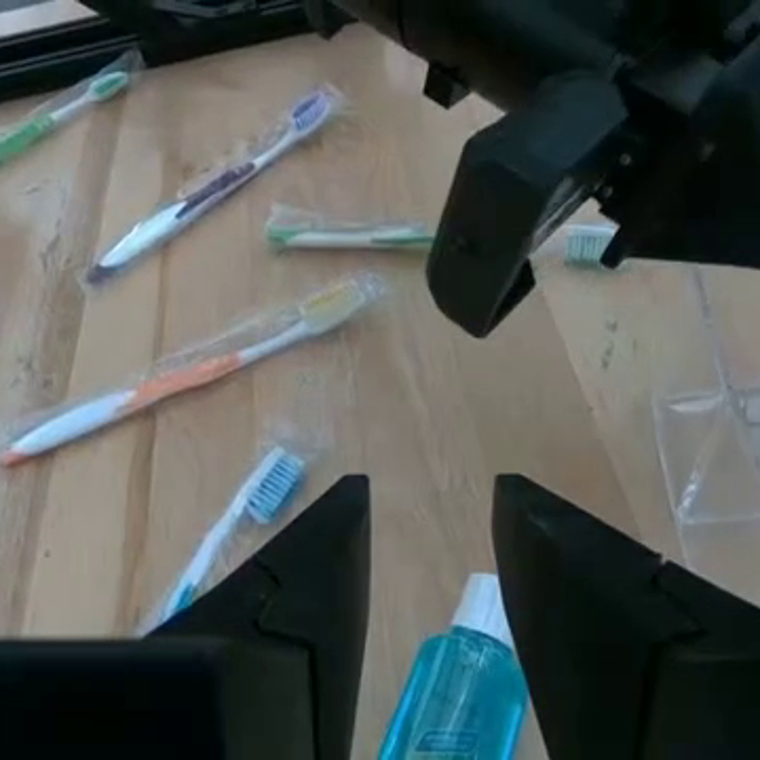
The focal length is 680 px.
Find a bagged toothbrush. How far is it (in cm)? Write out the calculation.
Pixel: (315, 108)
Endpoints: (88, 284), (338, 92)
Apparent size = √((338 - 88)² + (284 - 92)²) = 315 px
True size ≈ 19.5 cm
Depth = focal length · true size / apparent size = 680 · 19.5 / 315 = 42.1 cm
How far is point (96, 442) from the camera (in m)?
0.308
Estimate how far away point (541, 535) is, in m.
0.082
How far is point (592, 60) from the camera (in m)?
0.163
